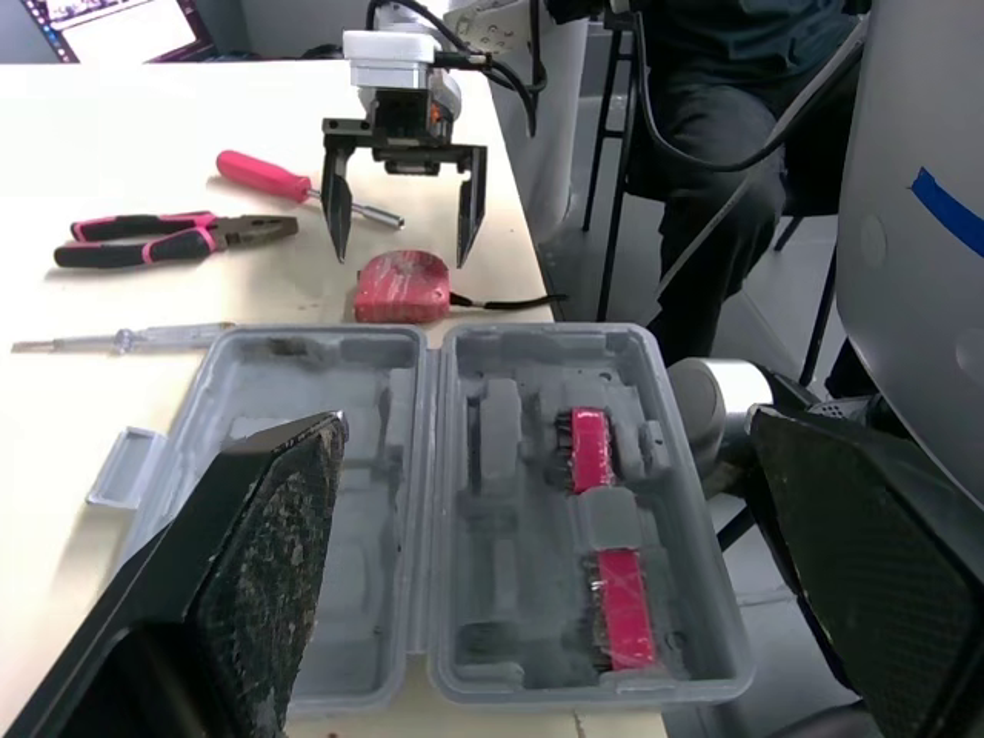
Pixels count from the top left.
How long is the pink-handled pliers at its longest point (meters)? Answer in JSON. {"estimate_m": 0.152}
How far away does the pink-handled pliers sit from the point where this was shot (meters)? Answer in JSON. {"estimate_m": 0.401}
